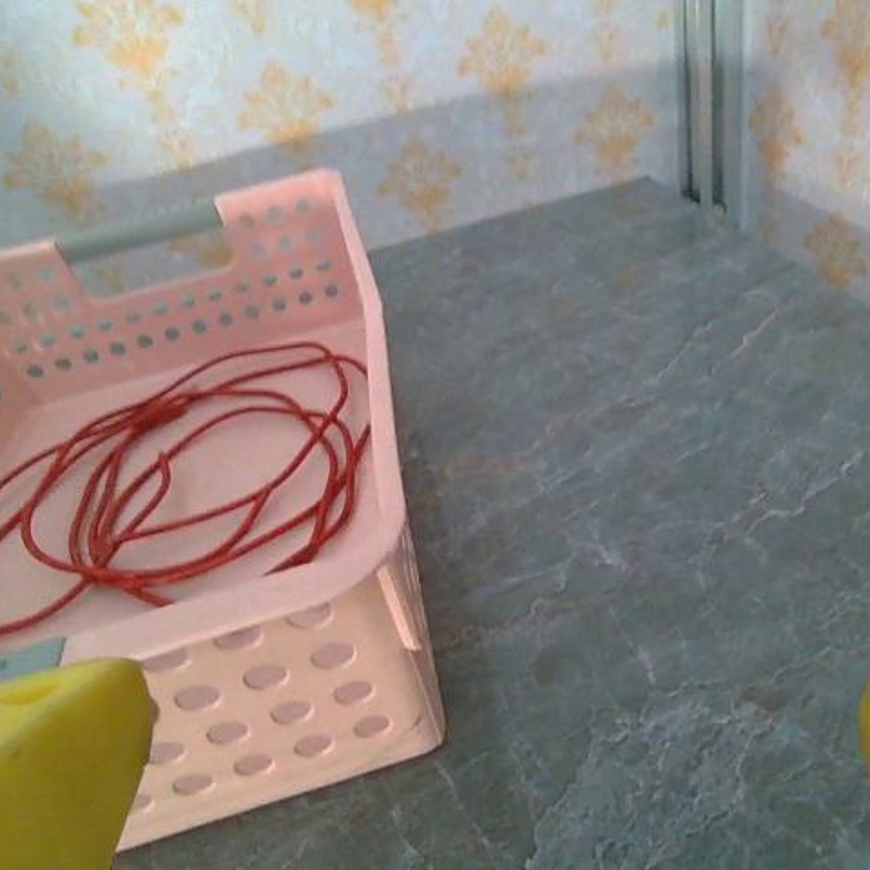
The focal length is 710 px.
where's the pink basket near (281, 698) from the tool tip, lateral vertical and depth
Reply in plain English.
Estimate: 48 mm left, 45 mm down and 41 mm forward.

